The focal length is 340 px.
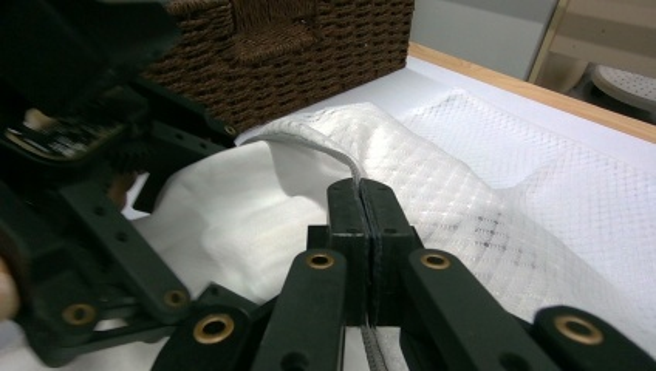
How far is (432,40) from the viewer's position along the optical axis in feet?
4.840

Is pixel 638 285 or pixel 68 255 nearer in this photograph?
pixel 68 255

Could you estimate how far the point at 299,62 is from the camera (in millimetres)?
325

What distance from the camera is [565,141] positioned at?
0.302 metres

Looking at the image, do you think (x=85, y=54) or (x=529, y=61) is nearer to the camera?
(x=85, y=54)

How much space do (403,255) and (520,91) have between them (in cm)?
40.2

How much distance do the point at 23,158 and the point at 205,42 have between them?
0.659 feet

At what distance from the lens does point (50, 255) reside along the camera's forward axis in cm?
8.6

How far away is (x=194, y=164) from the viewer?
0.138 meters

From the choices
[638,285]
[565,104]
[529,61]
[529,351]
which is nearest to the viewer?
[529,351]

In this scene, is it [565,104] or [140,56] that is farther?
[565,104]

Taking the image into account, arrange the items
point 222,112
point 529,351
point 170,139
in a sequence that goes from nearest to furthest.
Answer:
point 529,351
point 170,139
point 222,112

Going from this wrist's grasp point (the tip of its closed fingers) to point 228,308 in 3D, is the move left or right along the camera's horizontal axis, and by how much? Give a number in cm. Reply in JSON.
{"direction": "left", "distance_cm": 2.6}

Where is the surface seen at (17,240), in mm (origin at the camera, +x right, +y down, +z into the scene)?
(-77, 14, 83)

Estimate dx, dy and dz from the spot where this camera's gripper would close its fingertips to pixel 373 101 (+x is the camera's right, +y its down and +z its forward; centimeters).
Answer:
(4.2, -9.8, 25.4)

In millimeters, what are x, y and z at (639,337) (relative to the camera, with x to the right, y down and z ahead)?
(160, 78, 172)

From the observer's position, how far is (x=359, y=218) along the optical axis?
0.087 metres

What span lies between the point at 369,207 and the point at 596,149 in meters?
0.302

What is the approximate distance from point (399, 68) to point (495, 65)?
114.3 centimetres

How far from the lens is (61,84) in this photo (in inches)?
3.26

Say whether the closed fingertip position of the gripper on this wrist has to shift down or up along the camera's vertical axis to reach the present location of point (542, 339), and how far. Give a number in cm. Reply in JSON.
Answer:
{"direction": "down", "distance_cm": 1.8}

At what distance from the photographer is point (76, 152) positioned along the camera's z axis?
0.098 meters

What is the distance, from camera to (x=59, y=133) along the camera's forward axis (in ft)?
0.318

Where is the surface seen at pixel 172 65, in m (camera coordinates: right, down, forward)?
(-0.117, -0.090, 0.253)

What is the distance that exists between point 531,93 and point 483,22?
3.641 ft

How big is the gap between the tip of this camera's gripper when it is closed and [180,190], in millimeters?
69

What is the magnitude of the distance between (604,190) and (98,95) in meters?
0.319
